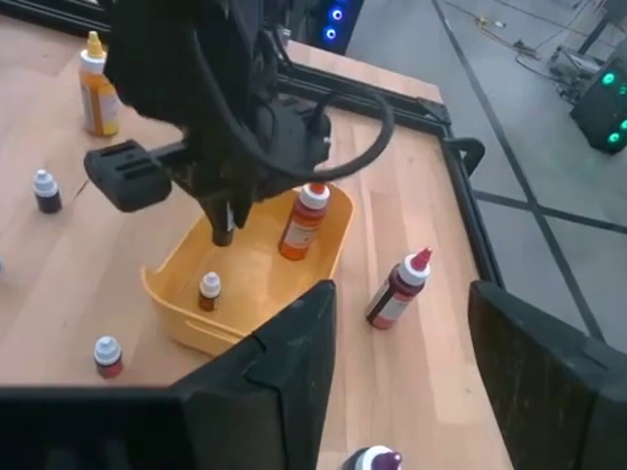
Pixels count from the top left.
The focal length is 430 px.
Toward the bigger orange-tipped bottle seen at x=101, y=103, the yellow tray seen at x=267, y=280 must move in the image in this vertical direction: up.
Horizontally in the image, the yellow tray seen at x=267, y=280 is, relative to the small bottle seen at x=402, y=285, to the left.
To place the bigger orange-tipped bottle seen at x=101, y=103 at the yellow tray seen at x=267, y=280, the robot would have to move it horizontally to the right in the image.
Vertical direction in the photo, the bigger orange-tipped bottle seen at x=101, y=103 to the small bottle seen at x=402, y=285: down.
